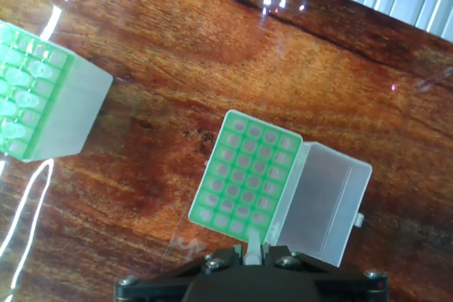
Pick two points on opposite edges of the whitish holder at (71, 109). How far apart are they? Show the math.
True size ≈ 12.3 cm
Edge pixels: (3, 152), (52, 43)
Size in pixels = √((52 - 3)² + (152 - 43)²) = 120 px
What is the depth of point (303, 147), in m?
0.401
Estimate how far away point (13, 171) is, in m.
0.523
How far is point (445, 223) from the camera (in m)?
0.535
